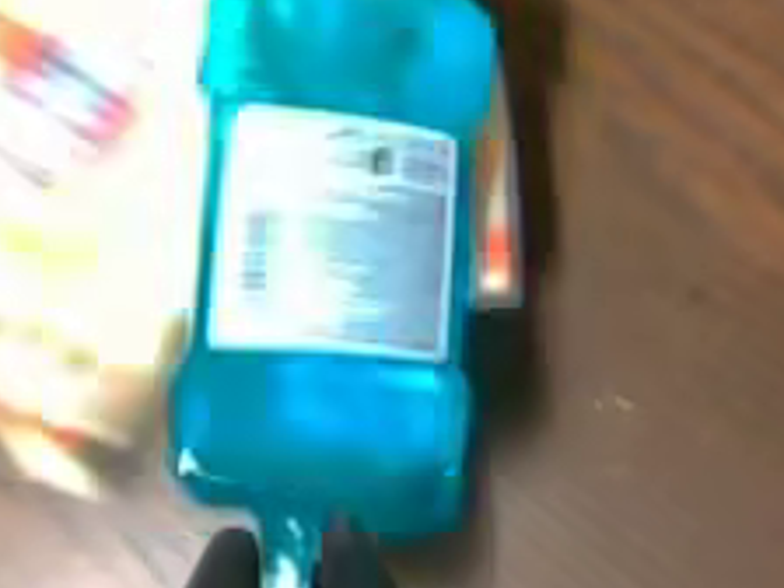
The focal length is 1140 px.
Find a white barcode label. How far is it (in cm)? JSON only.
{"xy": [330, 232], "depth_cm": 27.5}
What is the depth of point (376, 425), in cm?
26.3
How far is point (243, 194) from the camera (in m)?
0.280
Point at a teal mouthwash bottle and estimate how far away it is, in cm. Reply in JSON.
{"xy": [348, 50], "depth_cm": 28.5}
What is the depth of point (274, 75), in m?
0.286
